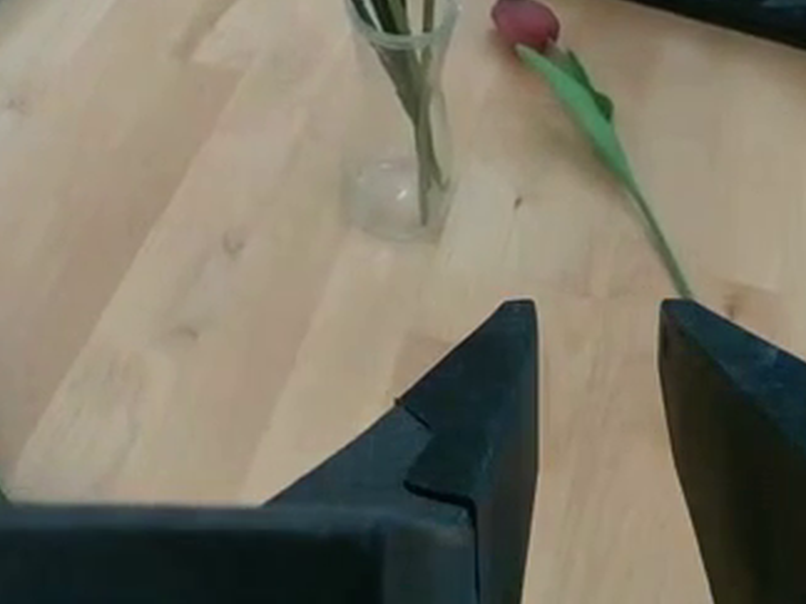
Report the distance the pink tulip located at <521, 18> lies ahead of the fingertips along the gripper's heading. about 41.9 cm
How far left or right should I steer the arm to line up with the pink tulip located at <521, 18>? left by 1.2 cm
